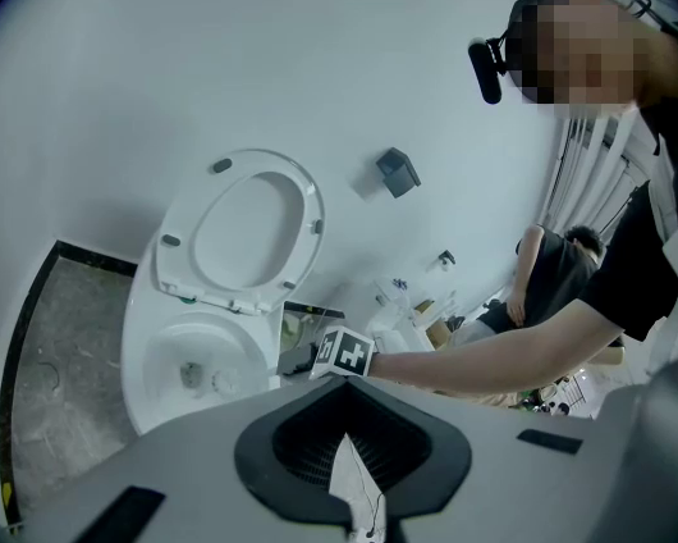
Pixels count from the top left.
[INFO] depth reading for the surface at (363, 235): 1.064 meters
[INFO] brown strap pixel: no brown strap visible
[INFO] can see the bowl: yes
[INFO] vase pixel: not in the image
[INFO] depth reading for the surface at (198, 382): 0.500 meters
